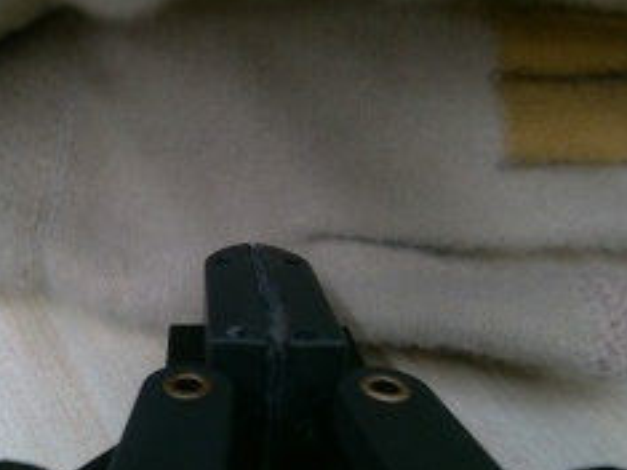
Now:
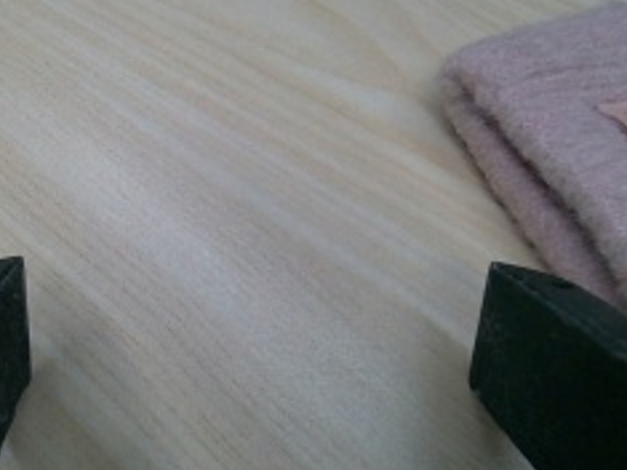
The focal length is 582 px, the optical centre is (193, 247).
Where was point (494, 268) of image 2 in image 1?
on the gripper
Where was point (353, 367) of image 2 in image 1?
out of view
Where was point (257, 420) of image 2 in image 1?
out of view
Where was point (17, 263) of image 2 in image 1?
on the gripper
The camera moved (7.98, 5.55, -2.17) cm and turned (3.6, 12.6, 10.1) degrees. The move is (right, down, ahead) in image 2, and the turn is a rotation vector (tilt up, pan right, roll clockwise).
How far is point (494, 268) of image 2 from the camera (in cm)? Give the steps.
Match in image 1: it moves with the camera, so can't triangulate
Estimated depth ≈ 8.3 cm
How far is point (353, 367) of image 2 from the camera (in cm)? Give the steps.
Match in image 1: out of view, so can't triangulate
Estimated depth ≈ 10.4 cm
